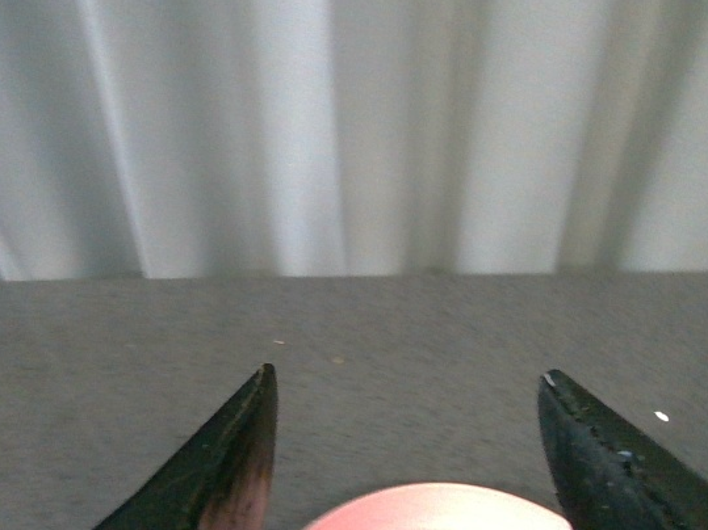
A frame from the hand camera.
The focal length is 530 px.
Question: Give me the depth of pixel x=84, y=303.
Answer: 51 centimeters.

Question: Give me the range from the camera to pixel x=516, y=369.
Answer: 42 centimeters.

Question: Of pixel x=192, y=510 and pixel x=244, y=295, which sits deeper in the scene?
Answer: Pixel x=244, y=295.

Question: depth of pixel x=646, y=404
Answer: 39 centimeters.

